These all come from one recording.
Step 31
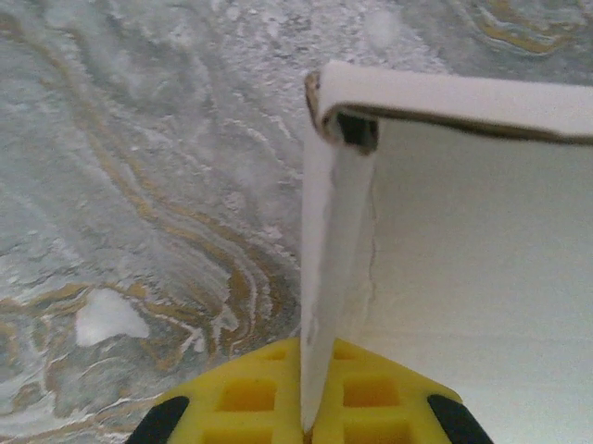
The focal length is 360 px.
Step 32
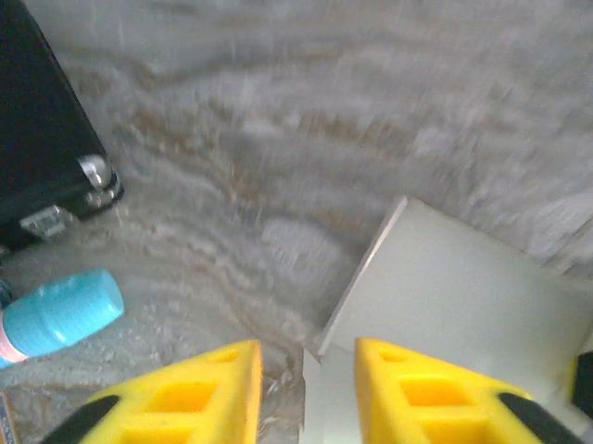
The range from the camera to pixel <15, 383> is 25.0 cm.
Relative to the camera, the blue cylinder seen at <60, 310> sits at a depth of 22.9 cm.
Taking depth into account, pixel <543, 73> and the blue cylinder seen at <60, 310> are 54.2 cm apart.
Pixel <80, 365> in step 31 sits 11.2 cm from the camera.
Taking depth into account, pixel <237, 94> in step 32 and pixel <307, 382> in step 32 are 26.7 cm apart.
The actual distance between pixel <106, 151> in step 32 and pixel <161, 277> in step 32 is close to 12.1 cm.
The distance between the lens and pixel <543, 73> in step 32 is 43.2 cm.
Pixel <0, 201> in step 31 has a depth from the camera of 10.7 cm.
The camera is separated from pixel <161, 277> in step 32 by 28.8 cm.
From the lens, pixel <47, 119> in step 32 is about 24.2 cm away.
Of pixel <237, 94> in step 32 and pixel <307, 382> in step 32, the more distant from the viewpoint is pixel <237, 94> in step 32.
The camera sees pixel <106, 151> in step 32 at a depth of 31.1 cm.
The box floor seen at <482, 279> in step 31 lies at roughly 12.3 cm from the camera.
